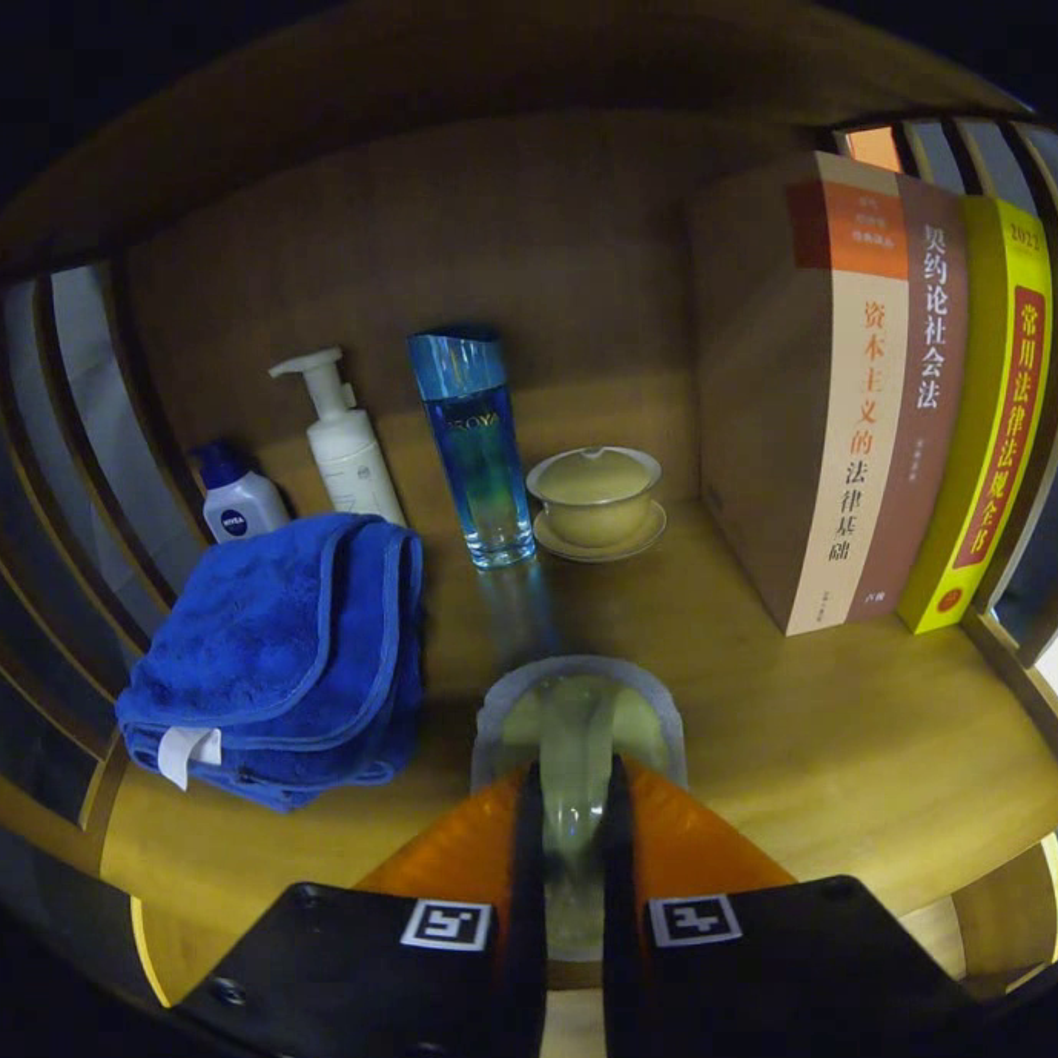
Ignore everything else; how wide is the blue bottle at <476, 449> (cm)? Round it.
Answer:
5
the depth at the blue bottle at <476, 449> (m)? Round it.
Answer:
0.30
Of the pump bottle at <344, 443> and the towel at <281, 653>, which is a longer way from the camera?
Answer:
pump bottle
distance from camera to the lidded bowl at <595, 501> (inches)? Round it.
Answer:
12
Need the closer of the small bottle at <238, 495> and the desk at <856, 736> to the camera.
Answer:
desk
